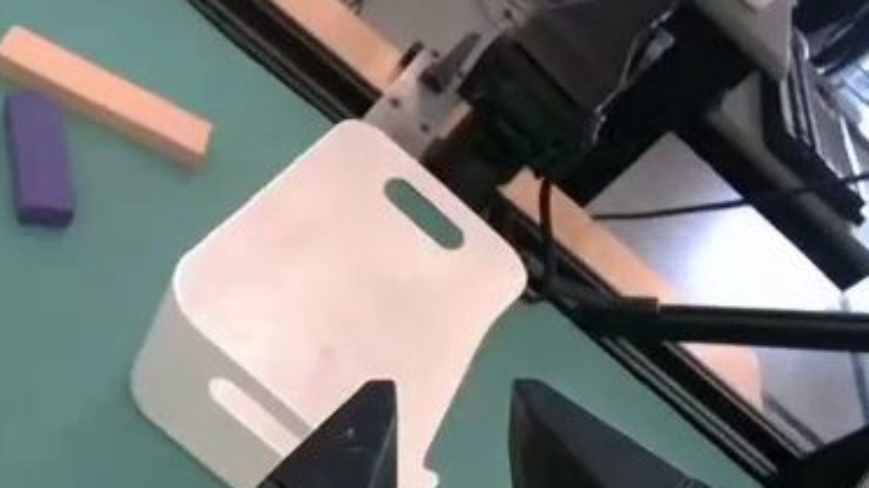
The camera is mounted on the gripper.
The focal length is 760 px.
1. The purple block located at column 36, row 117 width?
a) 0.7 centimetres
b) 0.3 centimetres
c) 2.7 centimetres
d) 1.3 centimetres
c
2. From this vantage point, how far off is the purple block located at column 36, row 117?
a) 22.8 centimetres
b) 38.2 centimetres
b
